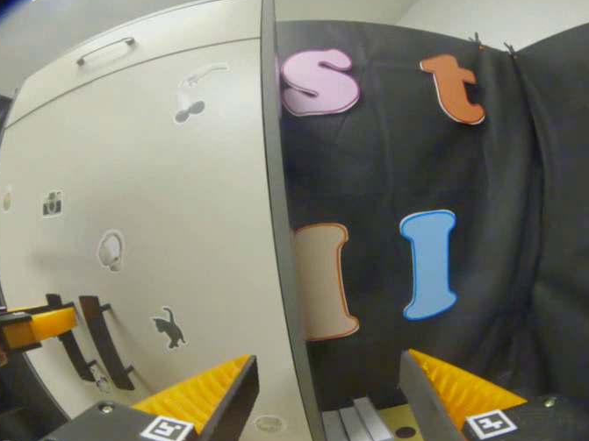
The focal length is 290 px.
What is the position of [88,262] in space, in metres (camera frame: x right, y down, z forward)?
(-0.245, 0.049, 0.263)

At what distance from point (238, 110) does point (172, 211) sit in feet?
0.444

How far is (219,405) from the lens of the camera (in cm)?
8.6

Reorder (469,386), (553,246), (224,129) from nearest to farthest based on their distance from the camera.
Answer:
1. (469,386)
2. (224,129)
3. (553,246)

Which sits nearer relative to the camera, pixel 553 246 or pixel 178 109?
pixel 178 109

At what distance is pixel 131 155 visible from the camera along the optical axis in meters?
0.271

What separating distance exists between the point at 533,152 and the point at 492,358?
2.416ft

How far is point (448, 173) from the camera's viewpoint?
58.8cm

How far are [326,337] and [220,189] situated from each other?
50.8 cm

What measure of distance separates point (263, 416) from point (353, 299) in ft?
1.299

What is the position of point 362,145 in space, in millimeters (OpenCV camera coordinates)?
(146, -190, 592)

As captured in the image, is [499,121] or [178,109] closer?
[178,109]

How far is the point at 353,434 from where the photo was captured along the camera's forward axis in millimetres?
320

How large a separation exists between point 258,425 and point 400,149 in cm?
64.6

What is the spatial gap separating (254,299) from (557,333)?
33.66 inches

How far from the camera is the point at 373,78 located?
0.592m

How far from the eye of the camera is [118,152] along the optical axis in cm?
27.1

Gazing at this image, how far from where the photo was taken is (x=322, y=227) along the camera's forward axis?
23.58 inches

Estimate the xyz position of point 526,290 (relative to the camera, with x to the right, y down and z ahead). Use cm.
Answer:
(67.0, 22.1, 59.0)

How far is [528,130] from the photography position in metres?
0.542

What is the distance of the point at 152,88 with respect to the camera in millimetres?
276

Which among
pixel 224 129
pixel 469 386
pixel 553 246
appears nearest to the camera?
pixel 469 386
